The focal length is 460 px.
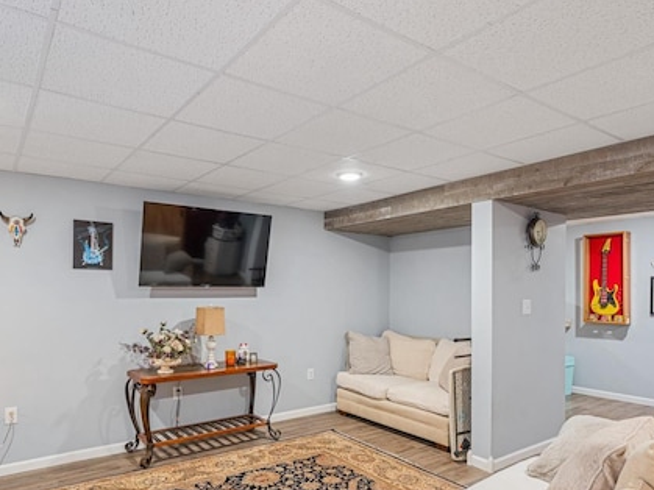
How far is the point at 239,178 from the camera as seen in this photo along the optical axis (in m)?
3.82

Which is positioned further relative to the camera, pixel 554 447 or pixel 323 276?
pixel 323 276

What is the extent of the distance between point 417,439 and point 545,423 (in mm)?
1146

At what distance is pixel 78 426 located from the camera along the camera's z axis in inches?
142

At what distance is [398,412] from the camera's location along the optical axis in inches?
173

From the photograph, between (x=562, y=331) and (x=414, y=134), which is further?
(x=562, y=331)

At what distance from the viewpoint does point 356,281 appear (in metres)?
5.70

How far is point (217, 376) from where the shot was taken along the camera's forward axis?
424 cm

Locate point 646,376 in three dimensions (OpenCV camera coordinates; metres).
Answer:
(4.05, 1.71, 5.93)

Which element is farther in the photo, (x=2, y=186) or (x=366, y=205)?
(x=366, y=205)

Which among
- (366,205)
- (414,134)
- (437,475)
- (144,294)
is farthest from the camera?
(366,205)

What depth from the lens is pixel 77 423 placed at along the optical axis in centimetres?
361

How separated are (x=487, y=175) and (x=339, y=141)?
4.87 ft

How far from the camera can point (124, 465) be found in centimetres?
348

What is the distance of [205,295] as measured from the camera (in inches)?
176

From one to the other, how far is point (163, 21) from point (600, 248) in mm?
6532

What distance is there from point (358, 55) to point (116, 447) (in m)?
3.70

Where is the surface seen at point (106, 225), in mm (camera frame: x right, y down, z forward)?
(-1931, -158, 3920)

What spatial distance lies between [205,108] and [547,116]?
1785mm

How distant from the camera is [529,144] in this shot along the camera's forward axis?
303 centimetres

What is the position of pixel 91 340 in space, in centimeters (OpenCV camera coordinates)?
(-204, 83, 376)

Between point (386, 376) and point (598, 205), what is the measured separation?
2.62m

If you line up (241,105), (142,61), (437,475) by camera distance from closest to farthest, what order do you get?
(142,61) → (241,105) → (437,475)
